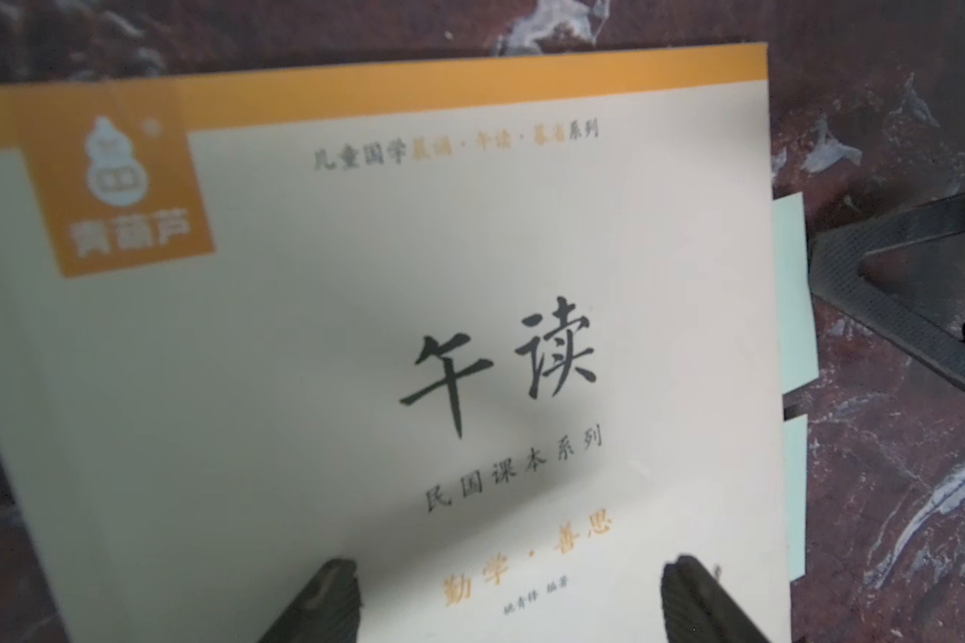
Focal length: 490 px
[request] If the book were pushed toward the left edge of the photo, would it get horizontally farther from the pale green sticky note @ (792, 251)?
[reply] yes
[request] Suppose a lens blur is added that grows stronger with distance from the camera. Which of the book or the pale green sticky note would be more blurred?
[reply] the pale green sticky note
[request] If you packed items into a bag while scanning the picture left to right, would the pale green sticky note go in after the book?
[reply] yes
